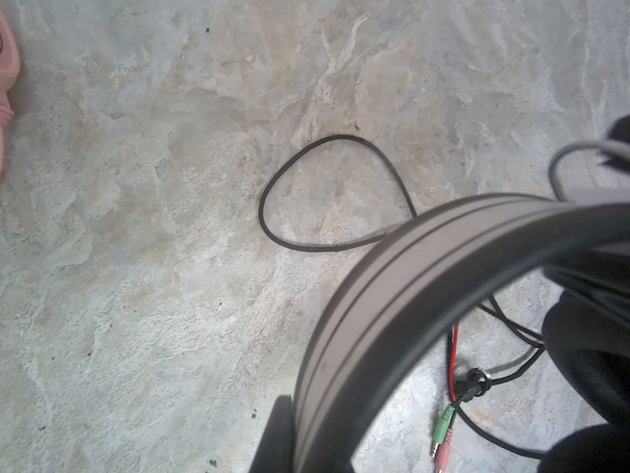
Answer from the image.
the spot at (x=99, y=45)/the spot at (x=67, y=383) closer to camera: The spot at (x=67, y=383).
the spot at (x=300, y=149) depth value: 0.291m.
viewer distance to the spot at (x=457, y=114): 0.339m.
the spot at (x=507, y=148) z-depth: 0.345m.
the spot at (x=194, y=273) z distance from camera: 0.249m.
the spot at (x=318, y=103) distance to camera: 0.304m.
est. distance the spot at (x=457, y=114) to the spot at (x=99, y=45): 0.377m.
